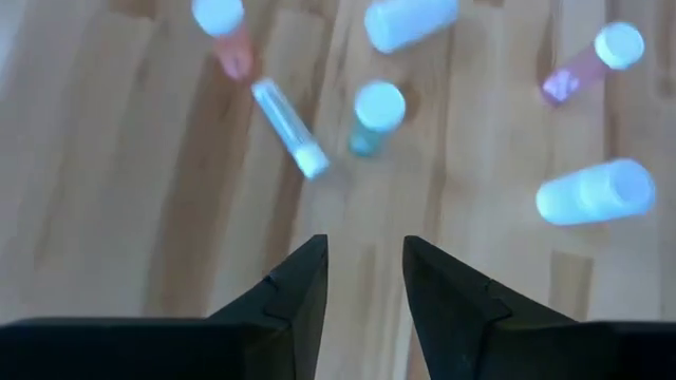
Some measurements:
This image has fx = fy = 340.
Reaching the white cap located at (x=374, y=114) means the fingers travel 0.3 in right, 1.3 in up and 3.6 in forward.
